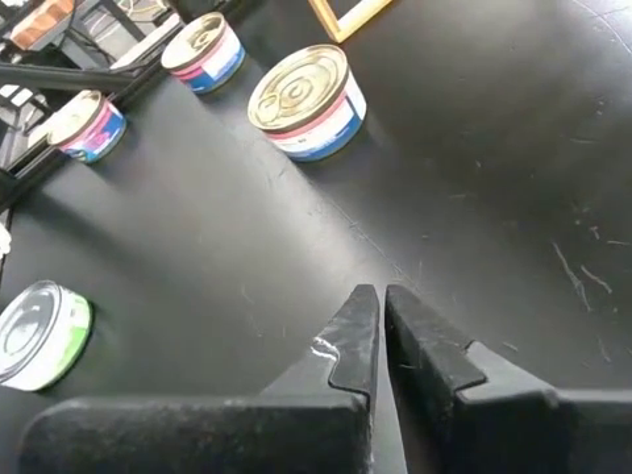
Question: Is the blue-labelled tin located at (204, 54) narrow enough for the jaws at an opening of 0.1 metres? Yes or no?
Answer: Yes.

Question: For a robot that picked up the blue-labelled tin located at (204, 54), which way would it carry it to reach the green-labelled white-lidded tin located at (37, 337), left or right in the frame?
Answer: Left.

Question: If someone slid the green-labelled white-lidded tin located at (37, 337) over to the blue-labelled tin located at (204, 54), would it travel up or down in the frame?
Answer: Up.

